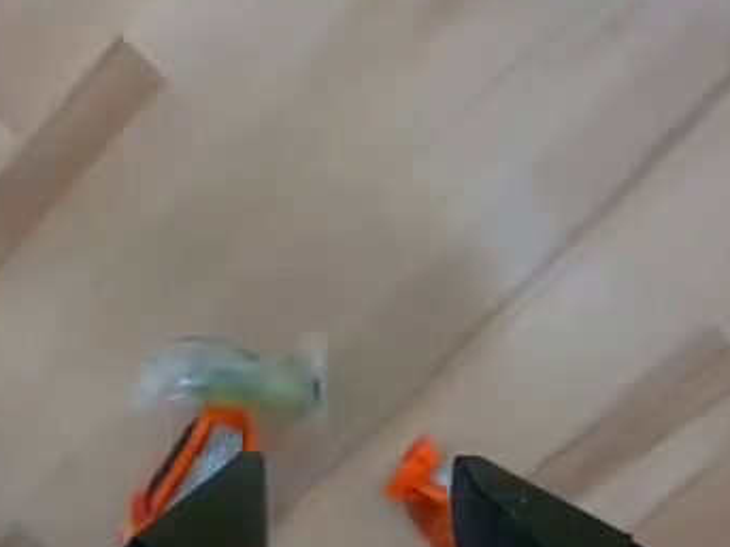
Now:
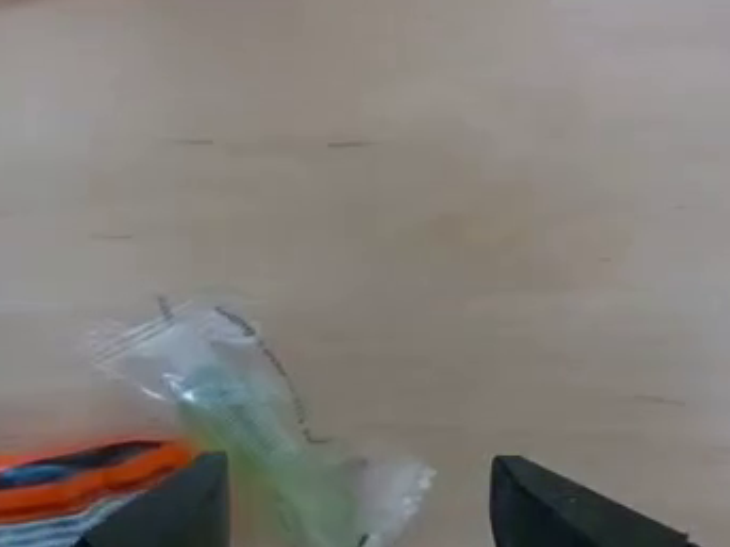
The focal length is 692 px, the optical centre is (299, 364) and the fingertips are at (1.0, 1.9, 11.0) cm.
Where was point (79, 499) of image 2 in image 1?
[187, 468]
